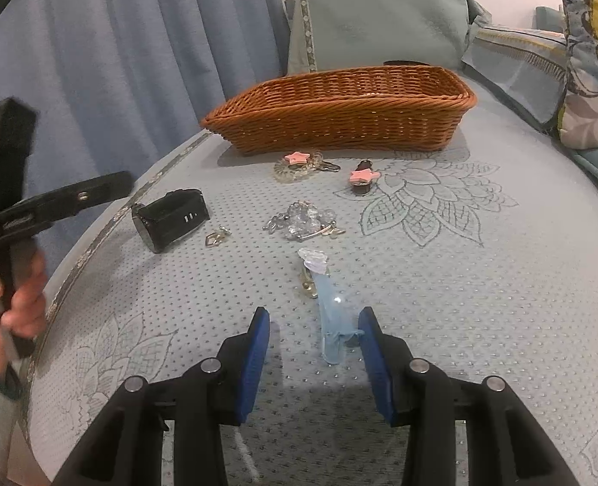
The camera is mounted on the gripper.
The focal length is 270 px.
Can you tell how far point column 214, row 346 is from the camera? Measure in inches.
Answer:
5.2 inches
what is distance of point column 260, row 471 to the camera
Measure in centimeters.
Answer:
8.2 centimeters
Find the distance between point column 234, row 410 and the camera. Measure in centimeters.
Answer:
5.9 centimeters
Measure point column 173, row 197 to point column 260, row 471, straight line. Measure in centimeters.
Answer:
21.9 centimeters
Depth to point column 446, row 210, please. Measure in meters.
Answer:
0.165 meters
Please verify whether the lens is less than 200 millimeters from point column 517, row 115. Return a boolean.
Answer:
False
